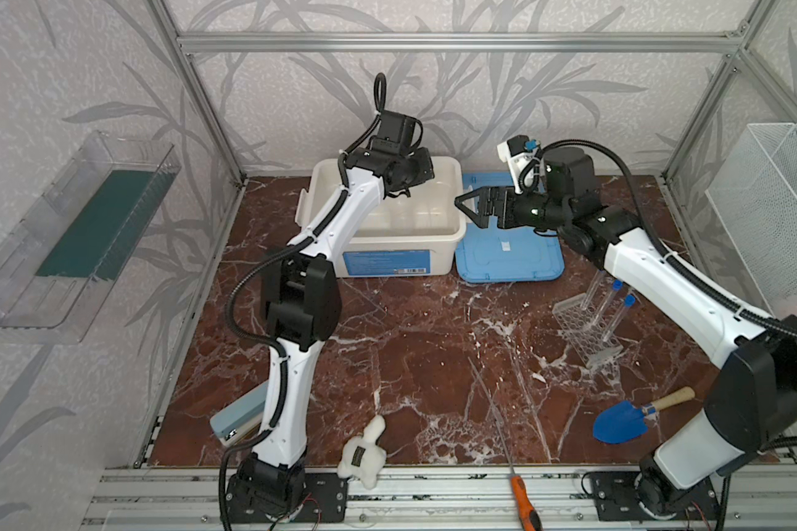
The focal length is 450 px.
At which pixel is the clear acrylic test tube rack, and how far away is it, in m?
(591, 330), 0.943 m
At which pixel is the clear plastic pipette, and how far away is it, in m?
(496, 412), 0.840 m
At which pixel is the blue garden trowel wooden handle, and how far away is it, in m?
(621, 421), 0.841 m
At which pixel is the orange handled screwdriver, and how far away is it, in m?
(531, 523), 0.707 m
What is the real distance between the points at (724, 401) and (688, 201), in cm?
87.2
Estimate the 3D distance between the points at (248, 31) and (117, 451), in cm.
84.7
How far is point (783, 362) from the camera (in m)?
0.48
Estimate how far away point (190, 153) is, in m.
1.06
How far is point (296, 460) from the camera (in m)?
0.66
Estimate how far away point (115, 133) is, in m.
0.82
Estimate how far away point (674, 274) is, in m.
0.52
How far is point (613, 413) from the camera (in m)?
0.86
